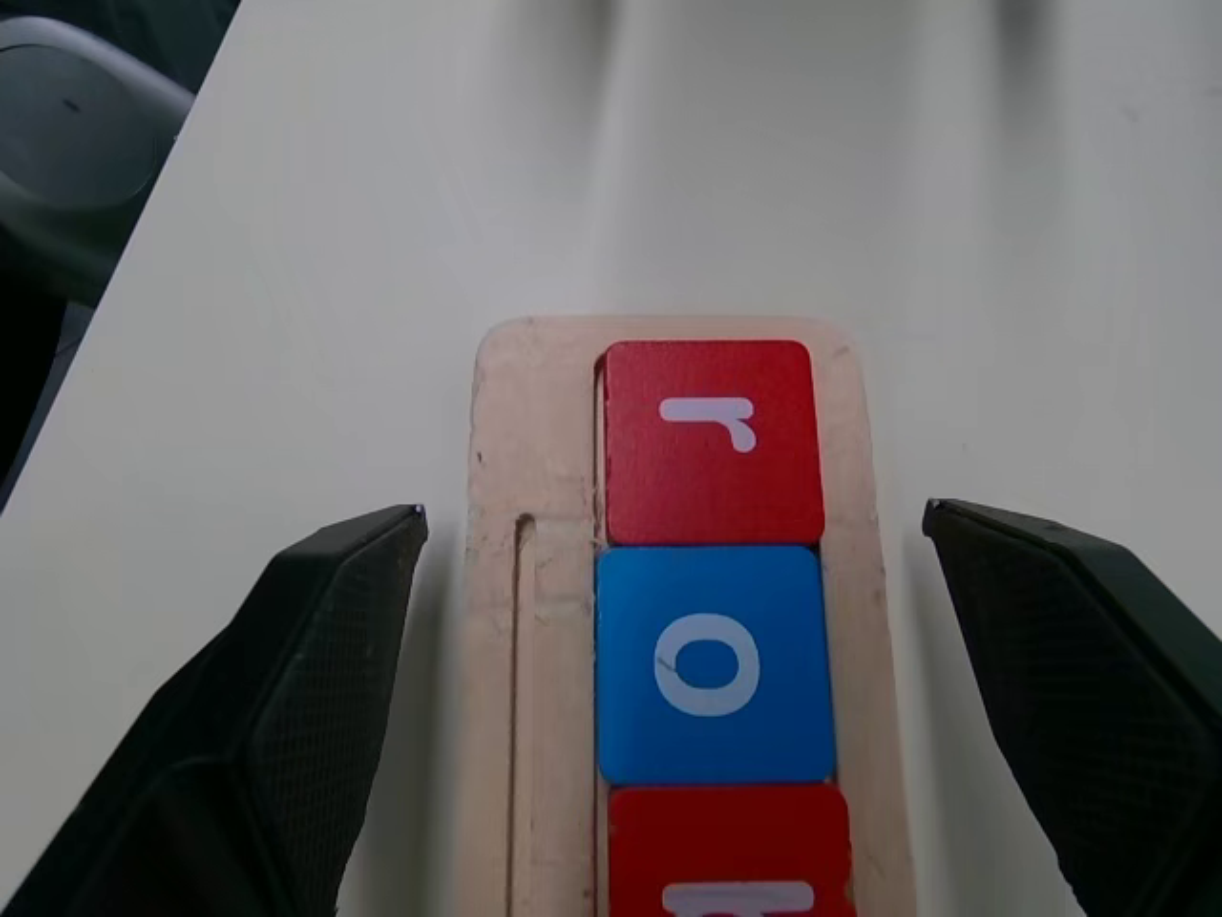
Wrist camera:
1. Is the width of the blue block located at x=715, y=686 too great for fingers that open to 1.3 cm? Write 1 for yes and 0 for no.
1
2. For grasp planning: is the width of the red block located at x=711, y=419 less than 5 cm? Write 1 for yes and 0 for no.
1
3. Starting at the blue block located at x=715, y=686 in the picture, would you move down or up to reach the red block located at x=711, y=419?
up
